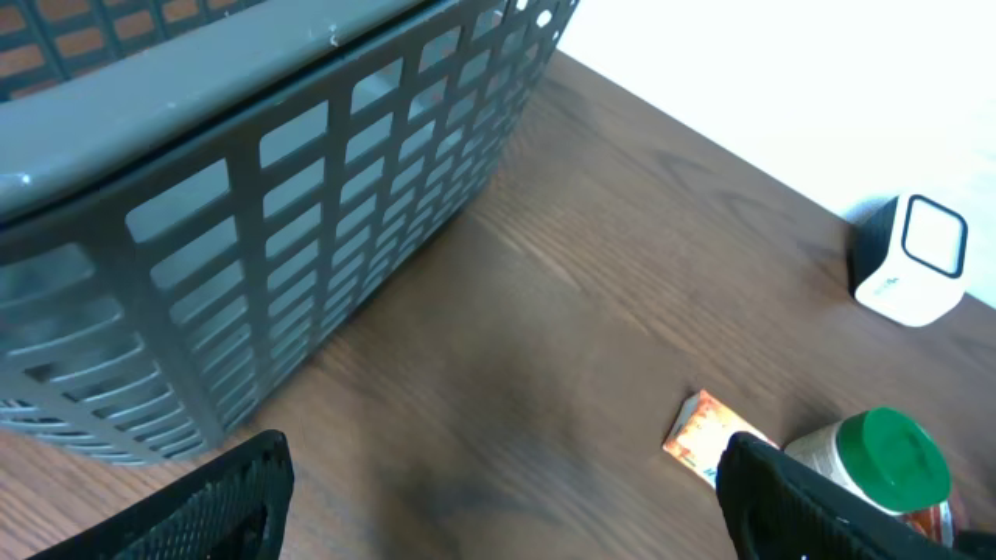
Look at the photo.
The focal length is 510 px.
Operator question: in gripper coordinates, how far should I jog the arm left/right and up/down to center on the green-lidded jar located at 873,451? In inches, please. Right by 10 in; down by 7 in.
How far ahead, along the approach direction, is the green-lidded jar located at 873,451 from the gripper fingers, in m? 0.18 m.
